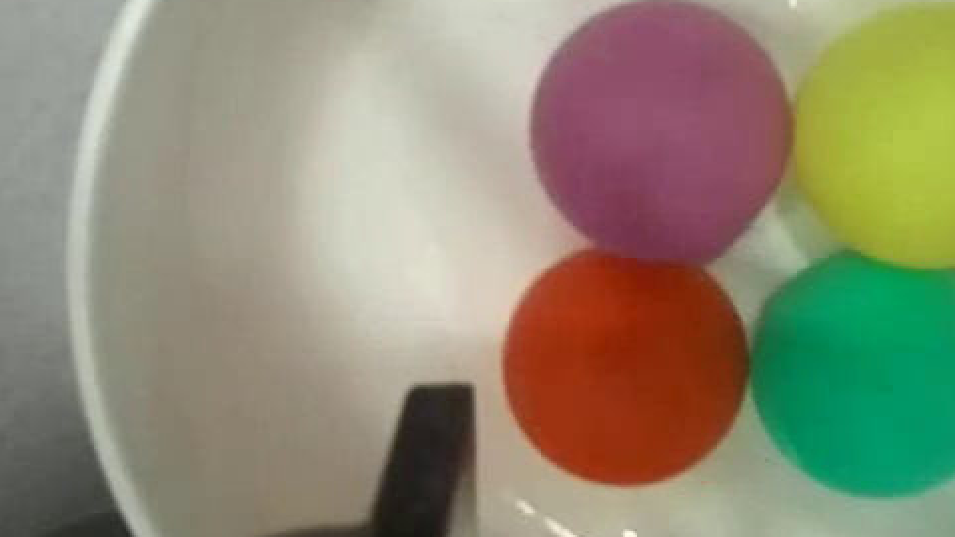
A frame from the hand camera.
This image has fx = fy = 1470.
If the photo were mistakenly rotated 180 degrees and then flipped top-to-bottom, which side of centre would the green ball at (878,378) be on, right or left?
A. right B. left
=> B
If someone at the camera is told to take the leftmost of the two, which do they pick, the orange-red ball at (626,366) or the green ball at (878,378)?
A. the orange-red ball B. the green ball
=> A
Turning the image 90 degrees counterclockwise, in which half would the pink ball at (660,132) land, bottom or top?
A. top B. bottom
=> A
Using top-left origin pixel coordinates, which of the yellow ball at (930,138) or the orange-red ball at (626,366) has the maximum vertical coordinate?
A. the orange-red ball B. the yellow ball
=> A
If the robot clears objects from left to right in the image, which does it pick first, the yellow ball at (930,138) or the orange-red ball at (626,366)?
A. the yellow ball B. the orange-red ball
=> B
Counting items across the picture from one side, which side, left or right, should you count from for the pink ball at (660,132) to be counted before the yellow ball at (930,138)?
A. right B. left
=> B
